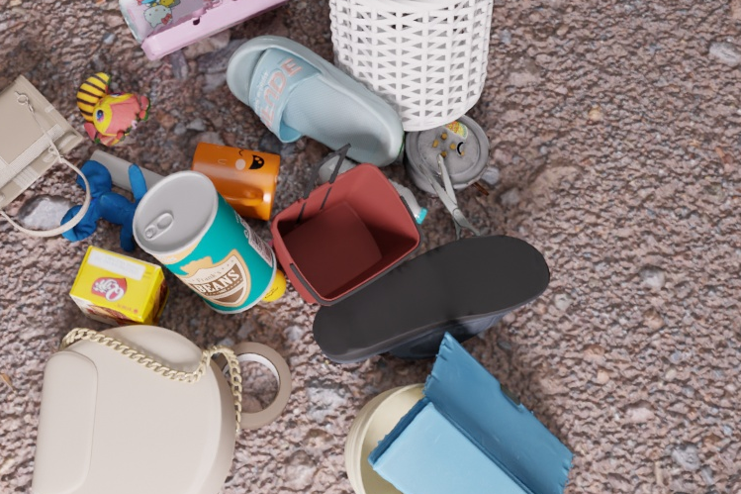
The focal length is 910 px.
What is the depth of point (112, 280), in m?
0.976
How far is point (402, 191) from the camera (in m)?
1.066
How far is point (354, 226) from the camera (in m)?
0.915
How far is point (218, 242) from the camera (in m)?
0.941
